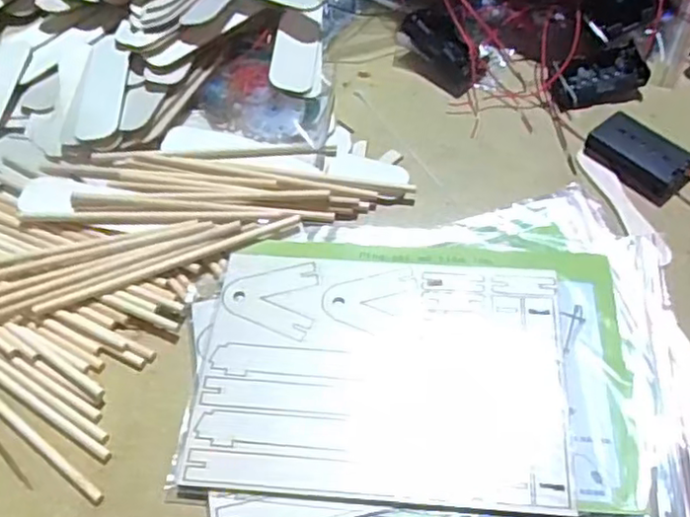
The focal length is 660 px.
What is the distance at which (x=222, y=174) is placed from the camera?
402 millimetres

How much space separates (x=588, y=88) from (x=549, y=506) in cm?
27.4

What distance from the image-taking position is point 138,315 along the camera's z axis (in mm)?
361

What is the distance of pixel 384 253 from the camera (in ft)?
1.230

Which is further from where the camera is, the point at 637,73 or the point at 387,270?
the point at 637,73

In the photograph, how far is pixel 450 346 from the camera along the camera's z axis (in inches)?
13.23

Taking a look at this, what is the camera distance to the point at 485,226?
0.387 metres

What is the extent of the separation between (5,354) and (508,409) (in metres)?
0.257

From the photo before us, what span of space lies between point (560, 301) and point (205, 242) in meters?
0.196

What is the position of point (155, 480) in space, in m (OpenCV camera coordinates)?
(-0.090, 0.105, 0.315)

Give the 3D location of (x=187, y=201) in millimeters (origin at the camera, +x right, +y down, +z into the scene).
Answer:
(-92, -33, 389)

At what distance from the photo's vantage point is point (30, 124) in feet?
1.449

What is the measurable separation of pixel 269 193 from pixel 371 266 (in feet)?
0.247

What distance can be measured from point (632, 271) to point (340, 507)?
19.8 cm

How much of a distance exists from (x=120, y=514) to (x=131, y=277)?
0.124 meters

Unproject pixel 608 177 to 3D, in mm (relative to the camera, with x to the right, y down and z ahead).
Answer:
(159, -49, 399)

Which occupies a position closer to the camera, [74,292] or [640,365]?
[640,365]

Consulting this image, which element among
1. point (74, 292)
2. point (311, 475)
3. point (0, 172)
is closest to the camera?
point (311, 475)

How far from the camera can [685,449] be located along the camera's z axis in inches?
11.85

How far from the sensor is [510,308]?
34.7cm

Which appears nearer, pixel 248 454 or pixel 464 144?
pixel 248 454

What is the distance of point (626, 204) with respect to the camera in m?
0.384

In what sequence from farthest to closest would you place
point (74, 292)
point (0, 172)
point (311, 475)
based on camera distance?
point (0, 172) > point (74, 292) > point (311, 475)
